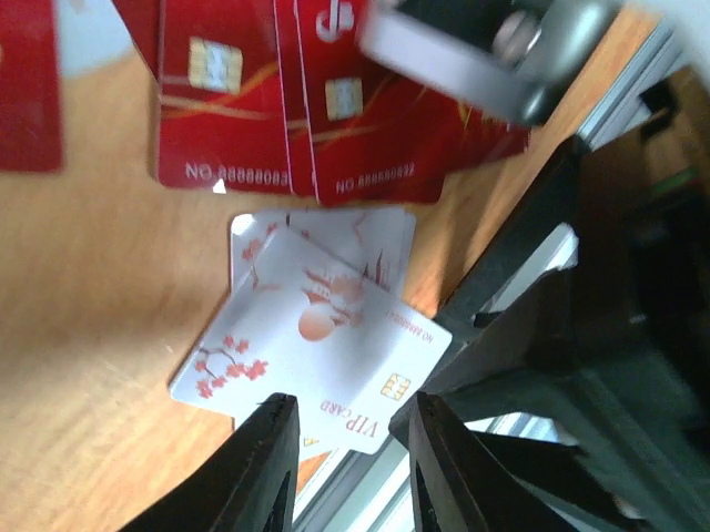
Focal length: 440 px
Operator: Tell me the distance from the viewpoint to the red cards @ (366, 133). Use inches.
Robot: 4.6 inches
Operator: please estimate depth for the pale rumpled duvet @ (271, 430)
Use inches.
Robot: No pale rumpled duvet visible
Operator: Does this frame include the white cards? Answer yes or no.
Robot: Yes
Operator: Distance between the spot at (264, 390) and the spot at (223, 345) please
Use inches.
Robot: 0.8 inches
